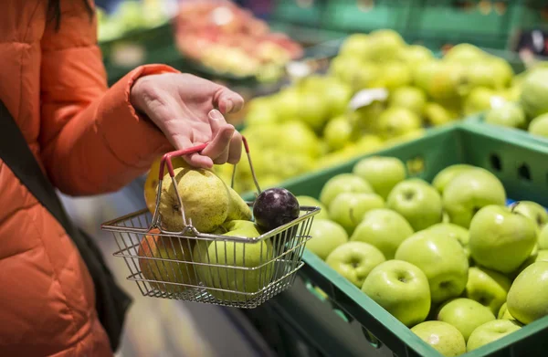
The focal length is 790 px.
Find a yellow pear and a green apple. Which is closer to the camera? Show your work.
Yellow pear: pixel (194, 200), depth ≈ 71.6 cm
Green apple: pixel (437, 262), depth ≈ 87.3 cm
Compare the depths: 71.6 < 87.3
Answer: yellow pear
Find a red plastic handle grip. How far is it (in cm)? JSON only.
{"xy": [185, 152], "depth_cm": 72.7}
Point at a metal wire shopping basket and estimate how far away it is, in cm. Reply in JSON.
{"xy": [209, 253], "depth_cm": 71.3}
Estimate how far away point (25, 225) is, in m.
0.82
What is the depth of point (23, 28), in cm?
82.5
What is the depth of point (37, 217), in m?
0.84
